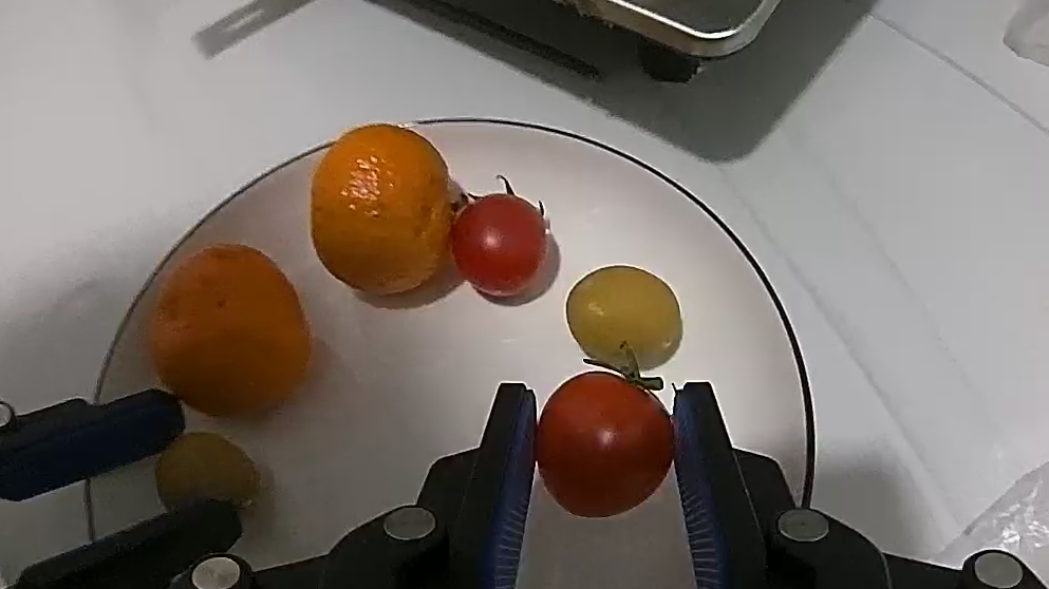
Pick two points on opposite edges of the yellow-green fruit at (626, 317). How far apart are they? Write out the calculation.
Physical size ≈ 2.7 cm
Edge pixels: (573, 338), (677, 299)
Size in pixels = √((677 - 573)² + (338 - 299)²) = 111 px
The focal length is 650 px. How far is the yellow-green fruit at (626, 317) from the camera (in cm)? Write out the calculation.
Distance from the camera = focal length × physical size / size in pixels = 650 × 2.7 / 111 = 15.8 cm
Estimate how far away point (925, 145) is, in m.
0.23
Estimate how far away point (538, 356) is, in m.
0.17
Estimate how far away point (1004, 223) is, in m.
0.21
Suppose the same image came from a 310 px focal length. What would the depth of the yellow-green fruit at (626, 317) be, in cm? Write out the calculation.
Distance from the camera = focal length × physical size / size in pixels = 310 × 2.7 / 111 = 7.5 cm
